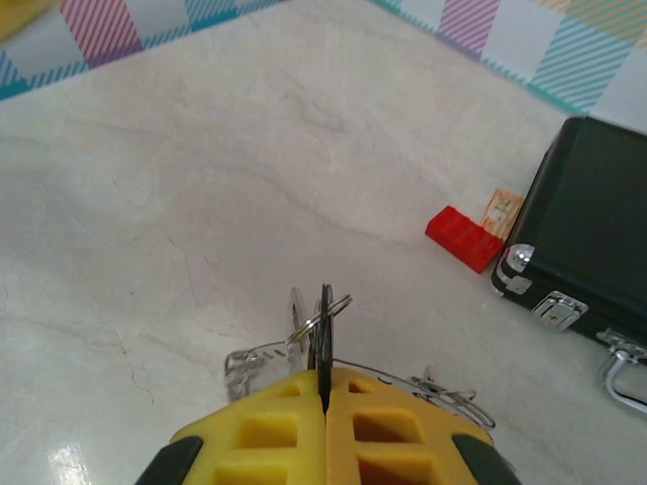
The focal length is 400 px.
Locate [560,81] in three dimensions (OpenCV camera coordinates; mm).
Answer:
(315, -212, 512)

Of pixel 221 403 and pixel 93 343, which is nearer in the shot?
pixel 221 403

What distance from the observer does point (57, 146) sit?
0.465 metres

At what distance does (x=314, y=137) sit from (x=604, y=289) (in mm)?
321

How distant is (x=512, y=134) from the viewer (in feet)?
1.532

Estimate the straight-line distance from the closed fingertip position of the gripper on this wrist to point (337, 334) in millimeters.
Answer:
240

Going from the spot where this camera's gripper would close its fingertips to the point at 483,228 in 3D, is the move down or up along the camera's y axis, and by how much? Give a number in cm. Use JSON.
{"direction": "up", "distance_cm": 4.9}

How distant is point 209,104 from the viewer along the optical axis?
0.506 m

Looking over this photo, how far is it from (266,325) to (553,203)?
0.844 feet

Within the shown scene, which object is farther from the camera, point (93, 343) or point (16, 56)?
point (16, 56)

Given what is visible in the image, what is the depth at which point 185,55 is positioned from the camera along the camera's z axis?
57.2 centimetres

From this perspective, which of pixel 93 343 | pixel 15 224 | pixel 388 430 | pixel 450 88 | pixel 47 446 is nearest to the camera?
pixel 388 430

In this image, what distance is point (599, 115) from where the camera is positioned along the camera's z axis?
49.3cm

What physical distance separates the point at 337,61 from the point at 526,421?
1.610 ft

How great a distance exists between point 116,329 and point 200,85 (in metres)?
0.346

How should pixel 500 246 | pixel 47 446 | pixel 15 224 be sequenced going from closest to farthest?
1. pixel 47 446
2. pixel 500 246
3. pixel 15 224

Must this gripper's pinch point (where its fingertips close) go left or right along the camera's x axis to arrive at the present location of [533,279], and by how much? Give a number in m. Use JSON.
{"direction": "right", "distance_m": 0.161}

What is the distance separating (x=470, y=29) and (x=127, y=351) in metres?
0.611

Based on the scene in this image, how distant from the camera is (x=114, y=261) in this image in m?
0.373

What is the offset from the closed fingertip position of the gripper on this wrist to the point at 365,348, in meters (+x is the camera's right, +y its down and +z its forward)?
(0.036, 0.050, 0.230)

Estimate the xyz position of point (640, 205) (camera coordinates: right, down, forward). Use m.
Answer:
(0.260, -0.031, 0.318)

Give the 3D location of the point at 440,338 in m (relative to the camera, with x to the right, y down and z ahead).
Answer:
(0.100, 0.078, 0.327)

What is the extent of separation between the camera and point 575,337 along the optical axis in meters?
0.324

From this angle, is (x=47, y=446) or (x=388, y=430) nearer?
(x=388, y=430)

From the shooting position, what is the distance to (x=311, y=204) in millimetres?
410

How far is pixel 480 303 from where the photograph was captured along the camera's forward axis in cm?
34.4

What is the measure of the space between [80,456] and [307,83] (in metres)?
0.470
